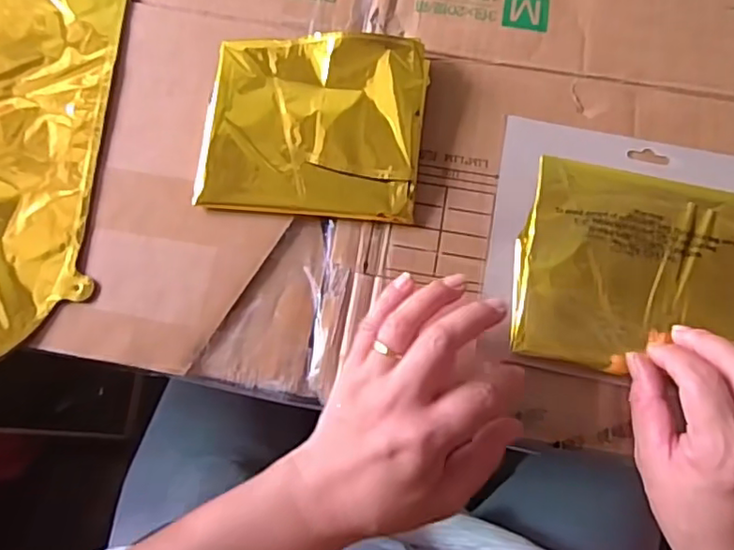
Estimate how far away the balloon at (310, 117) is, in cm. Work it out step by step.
Endpoints: (203, 129), (421, 127)
Real size ~ 14.3 cm
Apparent size = sqrt((421 - 203)**2 + (129 - 127)**2) = 218 px
Focal length ~ 610 px
Depth = focal length * real size / apparent size = 610 * 14.3 / 218 = 40.0 cm
